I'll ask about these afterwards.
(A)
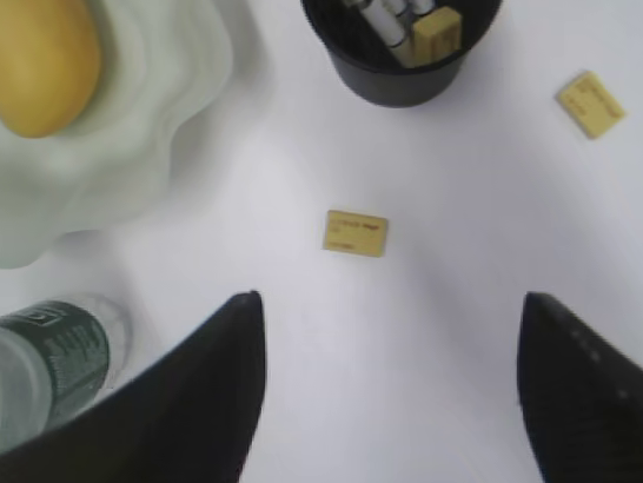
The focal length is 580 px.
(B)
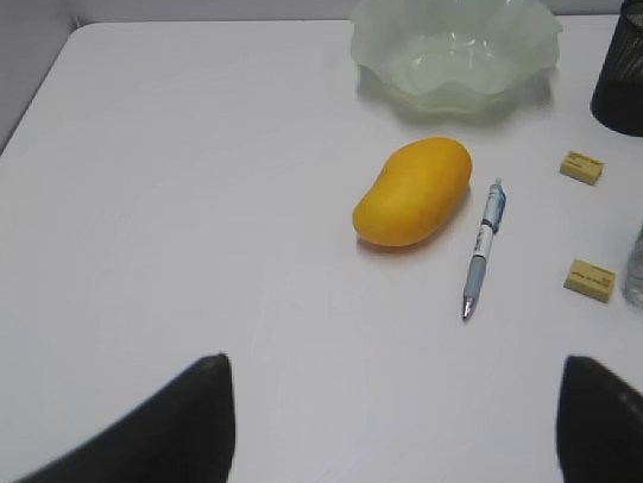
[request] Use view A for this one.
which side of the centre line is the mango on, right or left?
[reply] left
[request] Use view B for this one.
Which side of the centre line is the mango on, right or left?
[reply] right
